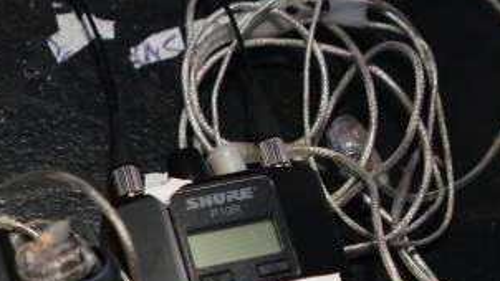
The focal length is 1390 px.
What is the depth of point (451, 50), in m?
0.50
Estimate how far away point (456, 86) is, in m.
0.49
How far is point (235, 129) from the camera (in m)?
0.47
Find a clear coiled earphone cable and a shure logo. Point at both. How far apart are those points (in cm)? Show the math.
Clear coiled earphone cable: at (331, 75), depth: about 48.2 cm
Shure logo: at (221, 197), depth: about 41.0 cm
Gap across the image: about 6.1 cm
Depth gap = 48.2 - 41.0 = 7.2 cm
Total distance = sqrt(gap across the image^2 + depth gap^2) = sqrt(6.1^2 + 7.2^2) = 9.4 cm
